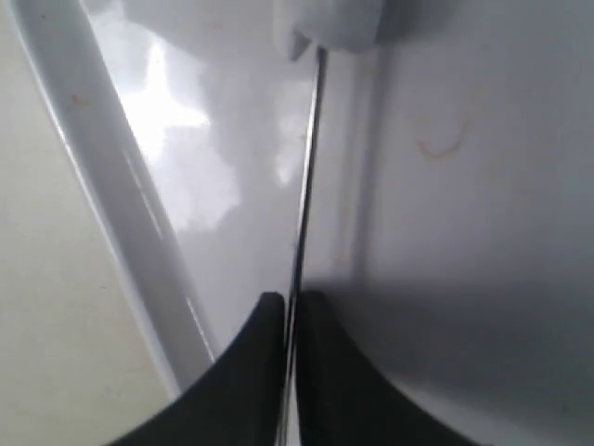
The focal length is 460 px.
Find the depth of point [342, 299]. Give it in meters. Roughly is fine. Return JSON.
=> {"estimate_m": 0.11}
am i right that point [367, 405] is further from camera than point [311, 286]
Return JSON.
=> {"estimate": false}
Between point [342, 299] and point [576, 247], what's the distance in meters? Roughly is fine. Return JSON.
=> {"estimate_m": 0.05}
